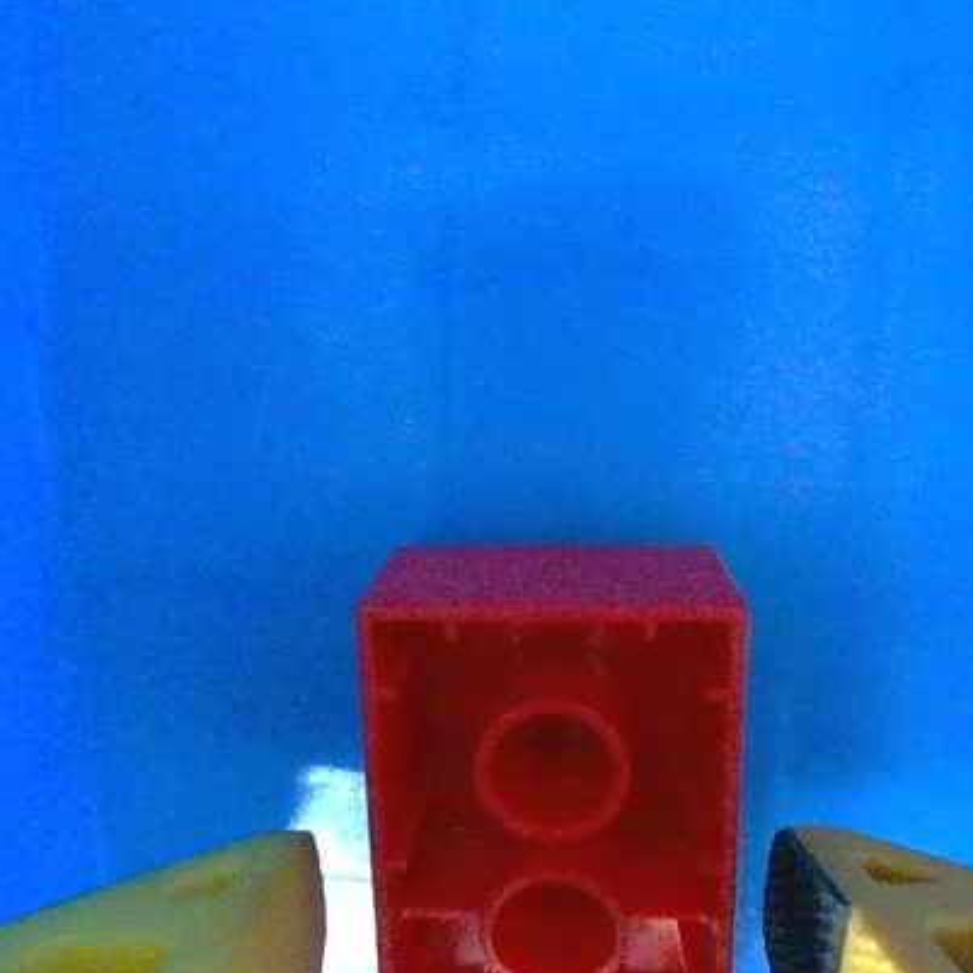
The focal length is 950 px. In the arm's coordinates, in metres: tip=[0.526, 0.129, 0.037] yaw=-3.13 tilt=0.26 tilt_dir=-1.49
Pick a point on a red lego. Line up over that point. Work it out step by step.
Red lego: at (555, 766)
Spot straight below the gripper: (546, 882)
Offset right in the image ~ 0.001 m
Offset up in the image ~ 0.017 m
Image right, in the arm's axes = (cos(yaw), sin(yaw)) = (cos(-3.13), sin(-3.13)) = (-1.000, -0.012)
Image up, in the arm's axes = (-sin(yaw), cos(yaw)) = (0.012, -1.000)
Move = offset right * image right + offset up * image up = 0.001 * (-1.000, -0.012) + 0.017 * (0.012, -1.000) = (-0.001, -0.017) m
Goal = tip + move = (0.526, 0.129) + (-0.001, -0.017) = (0.525, 0.112) m
Distance to move = sqrt((-0.001)**2 + (-0.017)**2) = 0.017 m
Lined up to begin with (within 0.02 m)? 0.017 < 0.02, so yes
